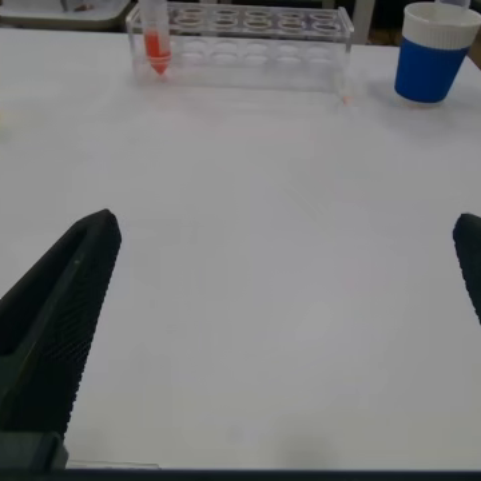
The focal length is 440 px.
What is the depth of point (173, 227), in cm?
33.3
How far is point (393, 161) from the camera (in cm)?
41.1
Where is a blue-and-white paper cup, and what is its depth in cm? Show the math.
Pixel: (440, 28)
Endpoints: (401, 48), (464, 57)
Size in pixels = sqrt((464 - 401)**2 + (57 - 48)**2) = 64 px
Real size ~ 6.5 cm
Distance from the camera = focal length * real size / size in pixels = 440 * 6.5 / 64 = 44.7 cm
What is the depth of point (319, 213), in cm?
35.2
